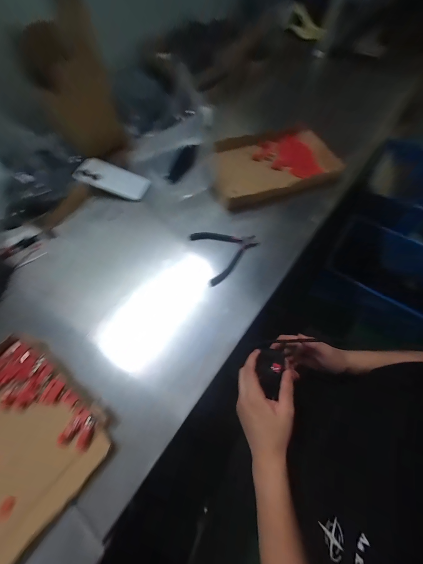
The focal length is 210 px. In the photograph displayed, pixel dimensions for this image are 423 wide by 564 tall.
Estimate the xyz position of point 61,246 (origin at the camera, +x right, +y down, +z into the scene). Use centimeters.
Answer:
(-35.9, -8.5, 50.5)

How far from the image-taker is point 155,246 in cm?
57.1

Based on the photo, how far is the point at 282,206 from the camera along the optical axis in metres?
0.502

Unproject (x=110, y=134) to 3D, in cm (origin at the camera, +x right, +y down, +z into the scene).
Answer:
(-28.0, -41.2, 58.9)

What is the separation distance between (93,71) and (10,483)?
79.0cm

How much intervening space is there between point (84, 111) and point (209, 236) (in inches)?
17.92

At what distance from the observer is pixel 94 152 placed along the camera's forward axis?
2.018ft

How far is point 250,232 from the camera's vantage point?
0.496 meters

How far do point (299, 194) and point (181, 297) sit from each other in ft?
1.336

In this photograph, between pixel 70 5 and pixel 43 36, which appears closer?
pixel 70 5

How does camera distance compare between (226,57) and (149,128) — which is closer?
(149,128)

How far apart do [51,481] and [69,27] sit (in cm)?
81.9

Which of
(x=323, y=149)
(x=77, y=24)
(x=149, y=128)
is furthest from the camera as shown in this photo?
(x=149, y=128)

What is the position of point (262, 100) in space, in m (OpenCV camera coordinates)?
(0.238, -0.851, 0.991)

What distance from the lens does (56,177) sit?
0.505m

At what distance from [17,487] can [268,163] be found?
0.839 m

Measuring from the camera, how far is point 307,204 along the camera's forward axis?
1.670ft

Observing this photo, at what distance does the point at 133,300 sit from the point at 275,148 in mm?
588

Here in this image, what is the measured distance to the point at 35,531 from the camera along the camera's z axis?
308mm

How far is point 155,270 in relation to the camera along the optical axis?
1.932 ft

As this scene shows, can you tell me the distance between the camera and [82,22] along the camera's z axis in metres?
0.396

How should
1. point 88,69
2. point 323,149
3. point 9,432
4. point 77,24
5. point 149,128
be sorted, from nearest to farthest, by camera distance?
point 9,432, point 77,24, point 88,69, point 323,149, point 149,128

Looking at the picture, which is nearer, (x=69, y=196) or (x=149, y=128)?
(x=69, y=196)
